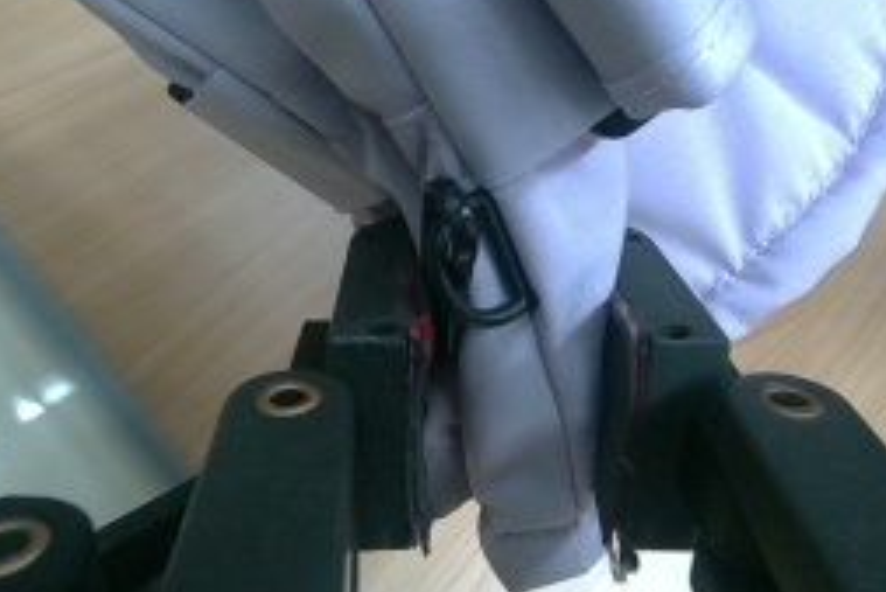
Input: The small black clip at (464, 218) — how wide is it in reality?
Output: about 0.4 in
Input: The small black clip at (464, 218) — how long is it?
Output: about 0.6 in
